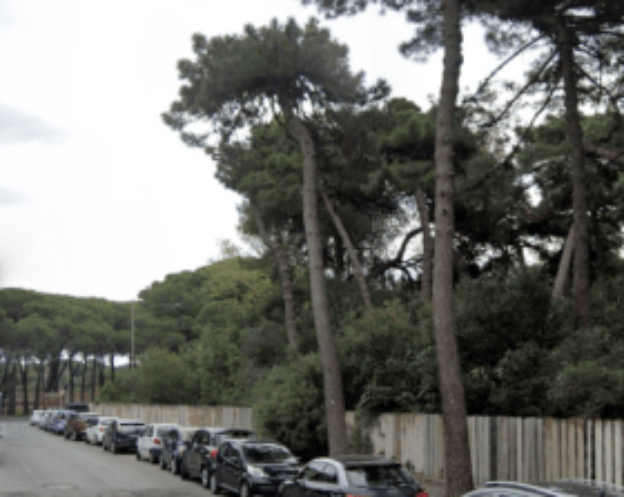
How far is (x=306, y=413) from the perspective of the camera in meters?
24.9

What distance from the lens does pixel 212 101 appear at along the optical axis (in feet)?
76.0

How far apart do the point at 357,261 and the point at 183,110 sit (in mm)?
10801

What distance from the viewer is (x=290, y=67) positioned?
73.9 feet

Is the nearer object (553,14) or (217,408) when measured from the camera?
(553,14)

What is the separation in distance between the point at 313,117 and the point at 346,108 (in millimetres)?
955

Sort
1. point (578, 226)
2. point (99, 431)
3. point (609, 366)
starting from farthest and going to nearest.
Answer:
point (99, 431) → point (578, 226) → point (609, 366)

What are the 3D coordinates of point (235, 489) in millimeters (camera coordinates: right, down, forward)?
(-1835, 5793, 19824)

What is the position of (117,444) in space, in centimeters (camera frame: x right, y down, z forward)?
(-881, 887, 3688)

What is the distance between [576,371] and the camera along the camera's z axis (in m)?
17.1

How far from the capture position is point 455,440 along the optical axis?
1691cm

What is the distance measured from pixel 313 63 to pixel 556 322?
890 cm

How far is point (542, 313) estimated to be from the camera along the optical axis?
22.2 metres

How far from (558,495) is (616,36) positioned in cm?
1327

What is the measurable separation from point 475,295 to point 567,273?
6.04m

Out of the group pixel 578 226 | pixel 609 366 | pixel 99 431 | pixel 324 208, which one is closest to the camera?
pixel 609 366

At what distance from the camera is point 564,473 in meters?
16.6

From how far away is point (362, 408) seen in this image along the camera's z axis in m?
24.0

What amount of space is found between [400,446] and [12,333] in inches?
2290

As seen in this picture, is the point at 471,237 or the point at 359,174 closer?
the point at 359,174

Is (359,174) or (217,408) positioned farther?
(217,408)

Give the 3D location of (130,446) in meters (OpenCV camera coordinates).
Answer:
(-8.17, 8.94, 36.81)

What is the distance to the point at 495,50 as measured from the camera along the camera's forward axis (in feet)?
69.6
